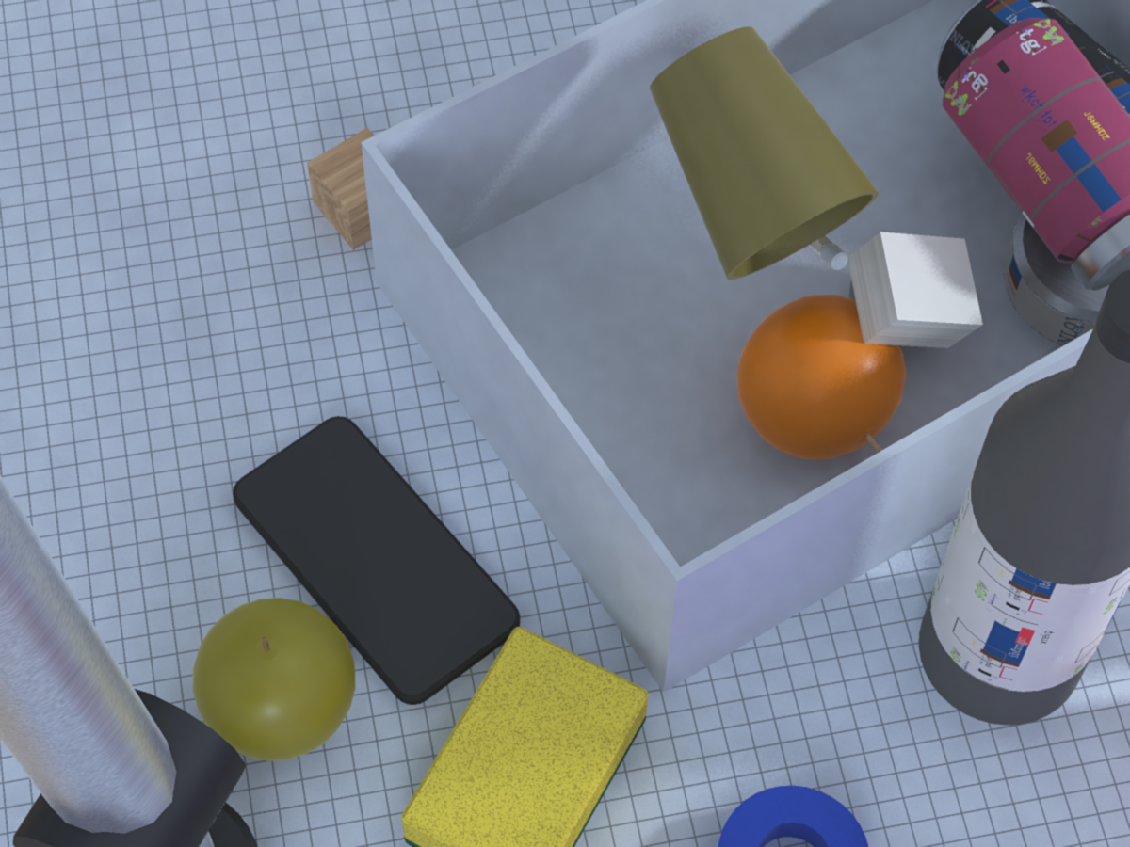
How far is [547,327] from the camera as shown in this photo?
1168 millimetres

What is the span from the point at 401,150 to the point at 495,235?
11.3 centimetres

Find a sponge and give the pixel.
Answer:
(527,752)

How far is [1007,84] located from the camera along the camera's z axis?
1058mm

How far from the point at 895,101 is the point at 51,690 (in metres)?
0.62

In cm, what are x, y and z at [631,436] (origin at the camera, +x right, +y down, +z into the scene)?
(3.2, 0.6, 113.9)

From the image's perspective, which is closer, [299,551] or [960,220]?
[299,551]

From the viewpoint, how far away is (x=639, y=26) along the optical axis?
1.12m

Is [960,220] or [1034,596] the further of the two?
[960,220]

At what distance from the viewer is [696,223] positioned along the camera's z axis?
3.932 ft

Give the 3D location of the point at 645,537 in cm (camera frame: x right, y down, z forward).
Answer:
(3.3, 4.8, 98.3)

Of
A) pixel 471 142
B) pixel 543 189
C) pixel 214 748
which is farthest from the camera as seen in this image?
pixel 543 189

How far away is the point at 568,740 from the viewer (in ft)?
3.39

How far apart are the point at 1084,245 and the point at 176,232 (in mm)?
451

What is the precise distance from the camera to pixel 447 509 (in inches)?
44.17

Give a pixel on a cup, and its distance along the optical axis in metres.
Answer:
(755, 152), 1.035 metres

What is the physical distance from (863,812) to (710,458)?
0.615 ft

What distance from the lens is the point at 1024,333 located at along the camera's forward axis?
116.9cm

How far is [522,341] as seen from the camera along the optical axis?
1164 mm
